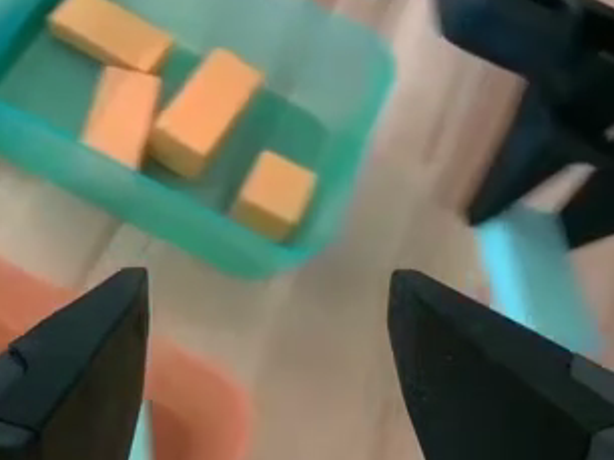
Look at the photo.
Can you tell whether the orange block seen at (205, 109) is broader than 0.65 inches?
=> Yep
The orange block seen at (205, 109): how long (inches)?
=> 2.7 inches
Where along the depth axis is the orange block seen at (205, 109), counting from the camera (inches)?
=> 12.5 inches
